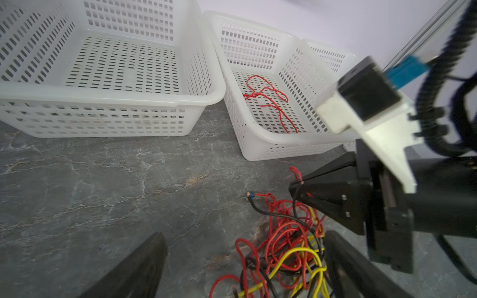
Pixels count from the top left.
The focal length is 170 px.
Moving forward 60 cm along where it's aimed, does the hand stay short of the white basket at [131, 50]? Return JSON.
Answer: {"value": false}
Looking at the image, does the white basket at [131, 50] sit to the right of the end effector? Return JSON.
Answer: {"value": false}
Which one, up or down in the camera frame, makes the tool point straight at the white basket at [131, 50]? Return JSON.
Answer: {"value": "up"}
